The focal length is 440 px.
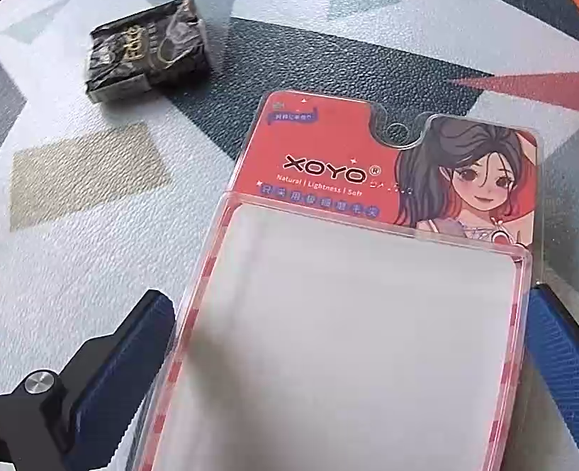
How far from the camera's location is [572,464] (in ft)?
0.380

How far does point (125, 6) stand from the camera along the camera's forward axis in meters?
0.242

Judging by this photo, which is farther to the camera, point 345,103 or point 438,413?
point 345,103

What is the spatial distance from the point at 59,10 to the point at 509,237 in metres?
0.312

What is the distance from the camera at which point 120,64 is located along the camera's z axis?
19.3cm

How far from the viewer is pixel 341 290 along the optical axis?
0.406ft

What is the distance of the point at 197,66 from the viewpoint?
7.84 inches

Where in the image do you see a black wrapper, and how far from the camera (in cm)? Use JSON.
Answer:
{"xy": [149, 50], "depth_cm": 19.5}

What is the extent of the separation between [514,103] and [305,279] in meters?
0.135

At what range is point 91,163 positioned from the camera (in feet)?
0.622

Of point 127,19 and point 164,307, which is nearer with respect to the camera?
point 164,307

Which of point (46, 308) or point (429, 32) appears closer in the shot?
point (46, 308)

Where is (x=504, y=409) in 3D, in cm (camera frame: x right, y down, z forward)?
(5.7, 5.0, 10.4)

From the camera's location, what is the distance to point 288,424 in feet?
0.362

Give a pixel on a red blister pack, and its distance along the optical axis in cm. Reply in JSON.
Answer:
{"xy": [348, 333], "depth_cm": 11.8}

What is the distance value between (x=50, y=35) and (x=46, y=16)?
31 millimetres

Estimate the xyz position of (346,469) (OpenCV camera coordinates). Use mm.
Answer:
(13, 63, 104)

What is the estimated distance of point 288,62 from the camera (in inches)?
8.01

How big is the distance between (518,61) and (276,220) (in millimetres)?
158
